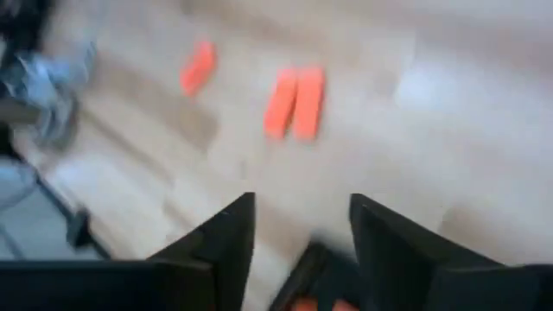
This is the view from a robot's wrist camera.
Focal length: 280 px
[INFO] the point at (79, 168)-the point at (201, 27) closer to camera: The point at (201, 27)
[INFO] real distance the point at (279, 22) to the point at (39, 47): 45 centimetres
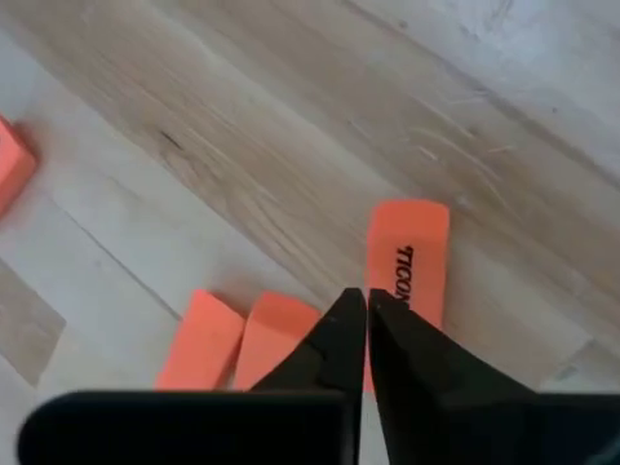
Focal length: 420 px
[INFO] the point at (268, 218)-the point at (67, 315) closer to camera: The point at (268, 218)
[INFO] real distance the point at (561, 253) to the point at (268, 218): 8 centimetres
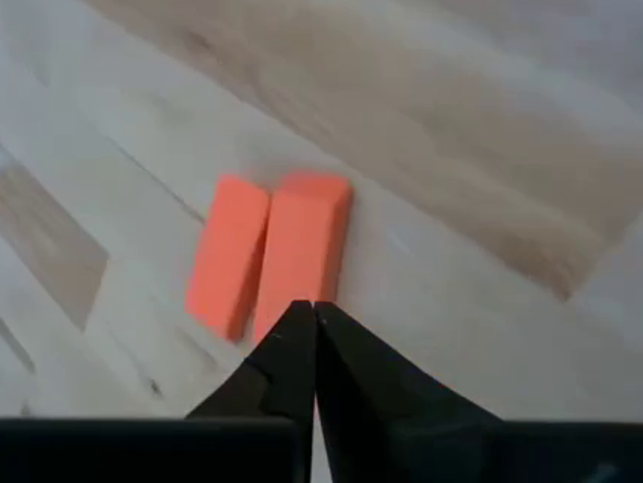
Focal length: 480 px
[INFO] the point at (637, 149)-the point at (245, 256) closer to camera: The point at (637, 149)
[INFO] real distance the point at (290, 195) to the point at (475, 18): 7 centimetres
